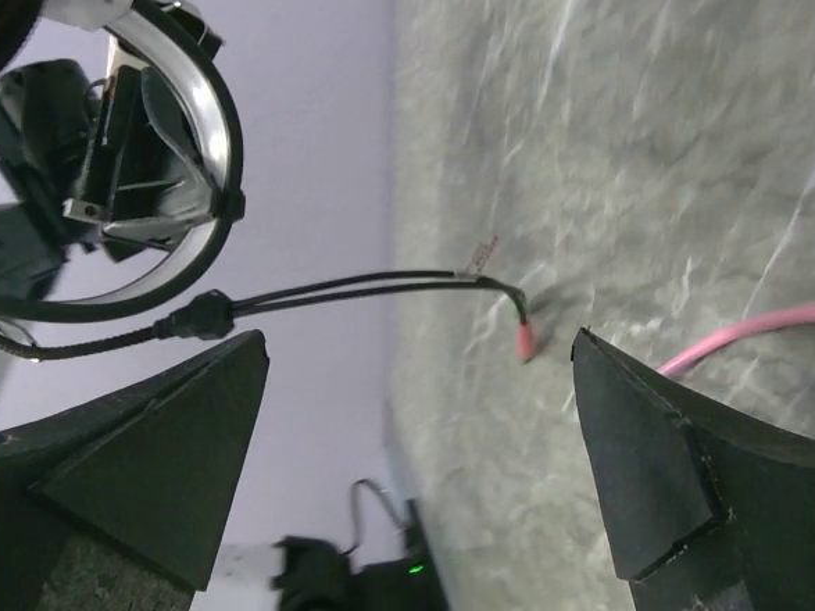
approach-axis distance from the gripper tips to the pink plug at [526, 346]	7.1 cm.
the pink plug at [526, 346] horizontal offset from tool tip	Right 5.1 cm.
